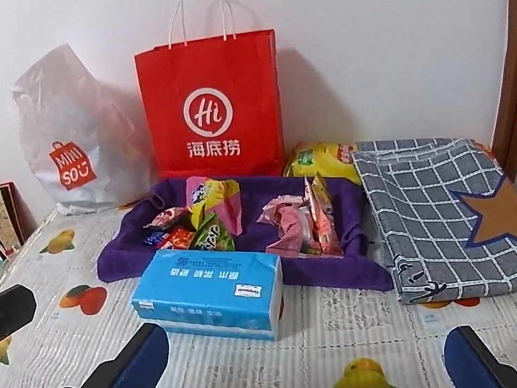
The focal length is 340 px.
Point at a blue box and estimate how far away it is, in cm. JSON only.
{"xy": [186, 290], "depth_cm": 32.9}
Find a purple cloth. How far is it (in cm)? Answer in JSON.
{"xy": [126, 258], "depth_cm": 40.9}
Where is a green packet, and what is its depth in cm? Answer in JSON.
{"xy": [211, 236], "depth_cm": 41.2}
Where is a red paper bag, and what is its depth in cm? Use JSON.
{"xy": [211, 93], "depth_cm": 48.2}
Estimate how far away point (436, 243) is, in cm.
42.4
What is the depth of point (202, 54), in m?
0.44
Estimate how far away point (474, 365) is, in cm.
8.8
